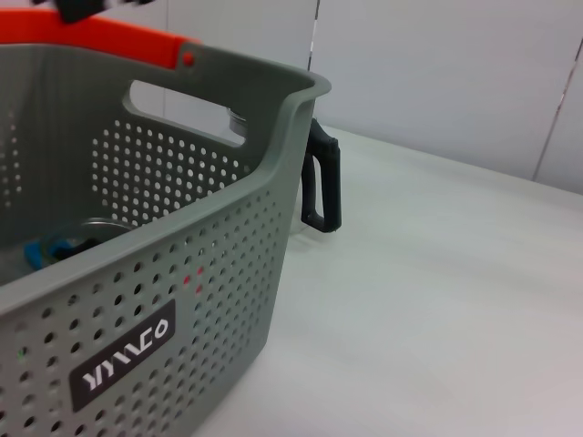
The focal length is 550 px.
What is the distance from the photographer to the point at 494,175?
809 millimetres

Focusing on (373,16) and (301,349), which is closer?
(301,349)

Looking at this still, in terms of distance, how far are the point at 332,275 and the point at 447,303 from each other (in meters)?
0.10

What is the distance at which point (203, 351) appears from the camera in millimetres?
290

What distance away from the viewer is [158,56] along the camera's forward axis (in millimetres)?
400

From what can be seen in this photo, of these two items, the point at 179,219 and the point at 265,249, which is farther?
the point at 265,249

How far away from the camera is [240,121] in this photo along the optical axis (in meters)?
0.51

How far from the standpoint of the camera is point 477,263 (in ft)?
1.83

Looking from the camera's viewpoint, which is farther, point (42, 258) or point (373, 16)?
point (373, 16)

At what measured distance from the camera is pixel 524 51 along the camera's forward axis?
0.79m

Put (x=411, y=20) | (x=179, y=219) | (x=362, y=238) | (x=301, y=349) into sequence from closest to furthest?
(x=179, y=219), (x=301, y=349), (x=362, y=238), (x=411, y=20)

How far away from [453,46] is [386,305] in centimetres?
50.8

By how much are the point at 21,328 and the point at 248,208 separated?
0.13 m

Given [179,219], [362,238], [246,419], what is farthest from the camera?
[362,238]

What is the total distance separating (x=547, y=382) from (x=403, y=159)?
46.1 centimetres

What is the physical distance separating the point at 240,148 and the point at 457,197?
0.41 meters

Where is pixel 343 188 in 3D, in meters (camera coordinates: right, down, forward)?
(0.072, -0.041, 0.686)

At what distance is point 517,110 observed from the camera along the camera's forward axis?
2.690 ft

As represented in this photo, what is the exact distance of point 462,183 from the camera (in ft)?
2.49

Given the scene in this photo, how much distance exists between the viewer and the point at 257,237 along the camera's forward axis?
0.996 feet

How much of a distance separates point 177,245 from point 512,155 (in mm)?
733

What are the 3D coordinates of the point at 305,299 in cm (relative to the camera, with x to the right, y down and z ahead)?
(1.7, 6.4, 46.1)

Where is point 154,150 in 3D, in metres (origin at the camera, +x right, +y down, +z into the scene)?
(-0.101, -0.055, 0.427)
